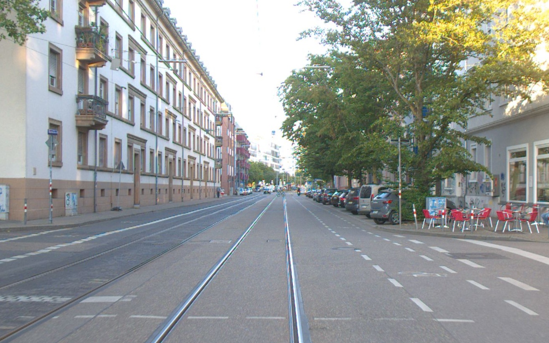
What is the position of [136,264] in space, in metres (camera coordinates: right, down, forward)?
(-2.81, 1.80, 13.78)

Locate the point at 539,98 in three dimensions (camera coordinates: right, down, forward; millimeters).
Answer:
(11121, -2916, 27917)

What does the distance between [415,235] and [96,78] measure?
22310 millimetres

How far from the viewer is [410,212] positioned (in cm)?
2858

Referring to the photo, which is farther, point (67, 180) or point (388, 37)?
point (67, 180)

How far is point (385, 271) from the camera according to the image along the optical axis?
12.2 m

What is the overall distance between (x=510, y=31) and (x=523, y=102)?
6.91 metres

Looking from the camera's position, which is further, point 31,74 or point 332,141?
point 332,141

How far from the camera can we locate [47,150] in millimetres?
29972

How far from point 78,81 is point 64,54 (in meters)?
2.41

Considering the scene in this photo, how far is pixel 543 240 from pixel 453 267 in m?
8.95

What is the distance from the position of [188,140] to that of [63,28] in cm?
4162

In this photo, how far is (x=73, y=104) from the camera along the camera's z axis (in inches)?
1332

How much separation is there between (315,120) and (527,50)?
24.7m

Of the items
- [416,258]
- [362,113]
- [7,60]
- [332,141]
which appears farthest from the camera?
[332,141]

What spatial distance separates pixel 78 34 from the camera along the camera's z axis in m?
34.3

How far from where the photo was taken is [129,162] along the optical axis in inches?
1834

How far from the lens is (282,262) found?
1377 centimetres

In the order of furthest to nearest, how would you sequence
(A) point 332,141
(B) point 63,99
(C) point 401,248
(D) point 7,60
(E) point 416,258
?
(A) point 332,141 → (B) point 63,99 → (D) point 7,60 → (C) point 401,248 → (E) point 416,258

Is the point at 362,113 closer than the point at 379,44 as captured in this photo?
No

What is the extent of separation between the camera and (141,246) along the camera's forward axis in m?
18.0

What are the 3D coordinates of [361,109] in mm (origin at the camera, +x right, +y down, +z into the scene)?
(5583, -3793, 42919)

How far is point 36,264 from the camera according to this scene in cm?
1391
